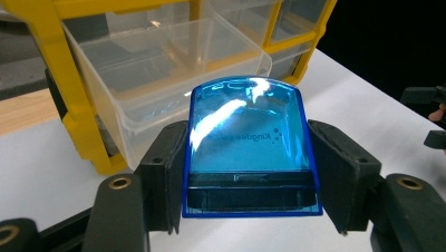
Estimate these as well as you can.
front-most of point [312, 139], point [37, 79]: point [312, 139]
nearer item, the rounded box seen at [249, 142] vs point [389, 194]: point [389, 194]
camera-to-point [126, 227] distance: 2 inches
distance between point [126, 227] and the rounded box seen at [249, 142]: 2 inches
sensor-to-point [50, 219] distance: 10 inches
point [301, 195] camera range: 3 inches
